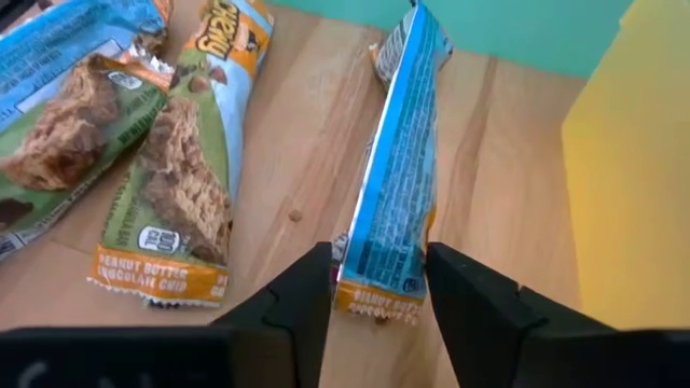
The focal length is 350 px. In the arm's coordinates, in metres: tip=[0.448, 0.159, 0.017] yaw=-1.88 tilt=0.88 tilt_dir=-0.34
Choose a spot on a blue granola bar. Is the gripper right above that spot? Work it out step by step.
Blue granola bar: pixel (394, 210)
Going straight down, the gripper lands at: (380, 255)
Gap right in the image ~ 0.004 m
Gap up in the image ~ 0.013 m
Image right, in the arm's axes = (cos(yaw), sin(yaw)) = (cos(-1.88), sin(-1.88)) = (-0.304, -0.953)
Image up, in the arm's axes = (-sin(yaw), cos(yaw)) = (0.953, -0.304)
Move = gap right * image right + gap up * image up = 0.004 * (-0.304, -0.953) + 0.013 * (0.953, -0.304) = (0.011, -0.008) m
New position = tip + move = (0.448, 0.159) + (0.011, -0.008) = (0.459, 0.151) m
Length of the move = sqrt(0.011**2 + (-0.008)**2) = 0.014 m
Lined up (within 0.02 m)? 0.014 < 0.02, so yes
